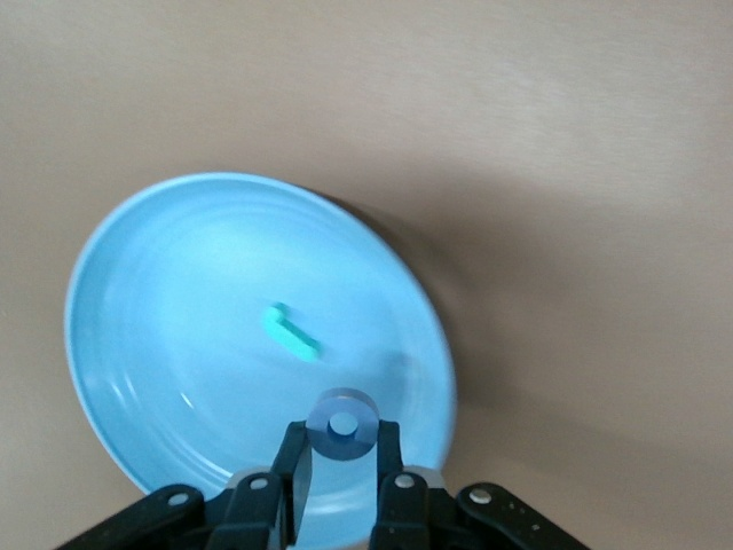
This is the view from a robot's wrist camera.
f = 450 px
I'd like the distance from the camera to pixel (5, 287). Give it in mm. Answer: approximately 256 mm
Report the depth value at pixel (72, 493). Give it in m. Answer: approximately 0.289 m
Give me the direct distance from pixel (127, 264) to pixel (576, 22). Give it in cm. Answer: approximately 22.1 cm
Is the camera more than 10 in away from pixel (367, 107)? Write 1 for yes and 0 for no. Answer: 0
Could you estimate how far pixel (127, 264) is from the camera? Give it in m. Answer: approximately 0.216 m
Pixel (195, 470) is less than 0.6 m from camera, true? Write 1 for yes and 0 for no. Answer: 1
